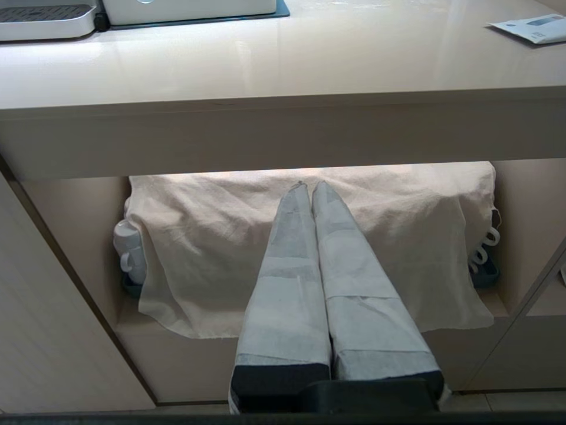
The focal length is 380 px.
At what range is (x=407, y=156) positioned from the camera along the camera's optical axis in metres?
0.504

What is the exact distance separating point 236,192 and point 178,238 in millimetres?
147

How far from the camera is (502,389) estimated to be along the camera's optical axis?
3.445 ft

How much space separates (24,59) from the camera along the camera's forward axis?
0.553 metres

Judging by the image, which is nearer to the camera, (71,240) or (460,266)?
(71,240)

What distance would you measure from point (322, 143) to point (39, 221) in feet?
1.402

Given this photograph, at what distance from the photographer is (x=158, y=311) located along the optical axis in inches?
31.08

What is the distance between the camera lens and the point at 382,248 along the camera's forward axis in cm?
75.4

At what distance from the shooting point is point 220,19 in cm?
65.1

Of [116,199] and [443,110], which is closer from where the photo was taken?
[443,110]

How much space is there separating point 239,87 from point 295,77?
7.1 centimetres

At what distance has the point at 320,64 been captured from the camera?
0.502 metres

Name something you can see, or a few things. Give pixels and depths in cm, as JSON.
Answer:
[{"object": "draped cloth", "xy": [194, 248], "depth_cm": 76.5}]

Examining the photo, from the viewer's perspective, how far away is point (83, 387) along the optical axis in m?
0.941

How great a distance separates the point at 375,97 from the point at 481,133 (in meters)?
0.153

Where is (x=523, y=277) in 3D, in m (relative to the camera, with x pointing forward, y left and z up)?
(0.744, -0.467, -0.127)

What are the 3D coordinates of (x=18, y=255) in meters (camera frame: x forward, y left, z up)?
(0.598, 0.419, -0.068)

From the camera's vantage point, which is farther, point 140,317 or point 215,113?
point 140,317
